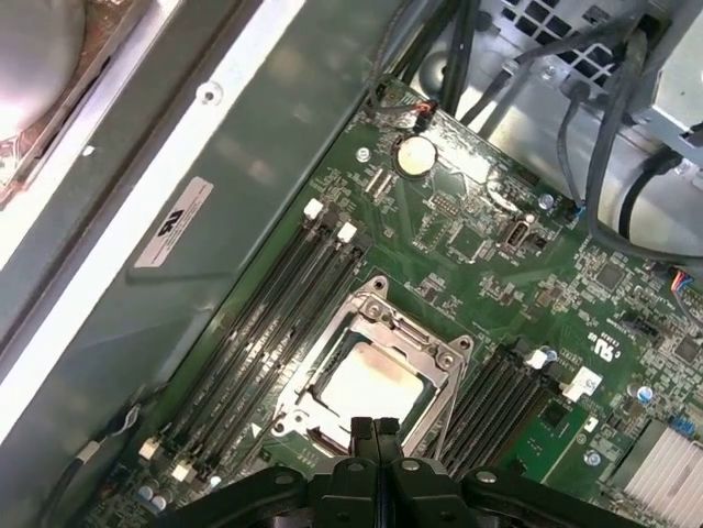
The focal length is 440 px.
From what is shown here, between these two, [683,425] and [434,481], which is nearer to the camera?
[434,481]

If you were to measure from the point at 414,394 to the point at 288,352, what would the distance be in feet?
0.228

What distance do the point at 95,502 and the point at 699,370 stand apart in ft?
1.101

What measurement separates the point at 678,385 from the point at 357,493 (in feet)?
0.734

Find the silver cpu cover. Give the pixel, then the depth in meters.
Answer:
(379, 320), 0.230 meters

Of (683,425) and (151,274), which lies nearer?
(151,274)

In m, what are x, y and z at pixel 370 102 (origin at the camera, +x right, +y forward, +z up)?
(0.011, 0.222, 0.085)

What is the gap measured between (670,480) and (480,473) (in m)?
0.185

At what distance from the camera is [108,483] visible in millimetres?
234

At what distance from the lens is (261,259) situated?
233 mm

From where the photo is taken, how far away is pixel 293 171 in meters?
0.204

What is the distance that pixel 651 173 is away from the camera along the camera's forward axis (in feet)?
0.774

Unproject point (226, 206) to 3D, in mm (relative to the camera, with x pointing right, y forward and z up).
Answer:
(-43, 153, 22)

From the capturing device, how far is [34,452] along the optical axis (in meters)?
0.139

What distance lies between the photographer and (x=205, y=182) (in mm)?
123

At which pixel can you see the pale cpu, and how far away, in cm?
(367, 388), 22.5 cm

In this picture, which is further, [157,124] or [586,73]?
[586,73]

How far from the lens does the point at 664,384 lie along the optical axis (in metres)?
0.233

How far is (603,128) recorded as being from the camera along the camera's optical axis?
172mm
